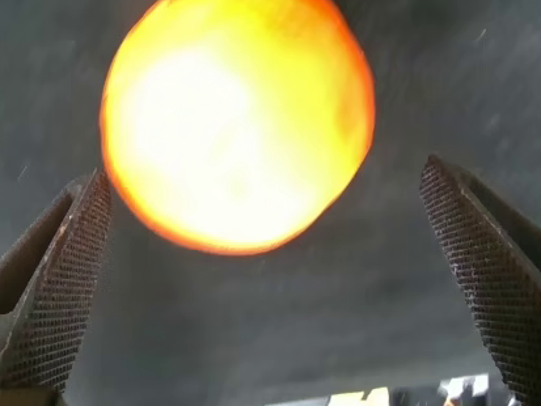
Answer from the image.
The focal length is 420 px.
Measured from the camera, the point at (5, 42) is 4.9 inches away.
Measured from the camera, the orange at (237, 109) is 3.2 inches away.
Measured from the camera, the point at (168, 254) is 7.6 inches away.
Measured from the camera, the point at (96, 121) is 5.8 inches away.
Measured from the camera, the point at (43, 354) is 3.1 inches away.
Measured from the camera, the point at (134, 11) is 5.0 inches away.
